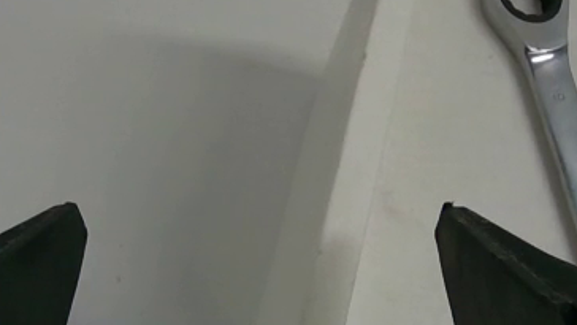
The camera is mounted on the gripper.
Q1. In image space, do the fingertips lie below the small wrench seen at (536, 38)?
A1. yes

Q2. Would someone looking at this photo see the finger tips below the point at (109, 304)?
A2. no

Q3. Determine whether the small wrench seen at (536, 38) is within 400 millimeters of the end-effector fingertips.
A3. yes

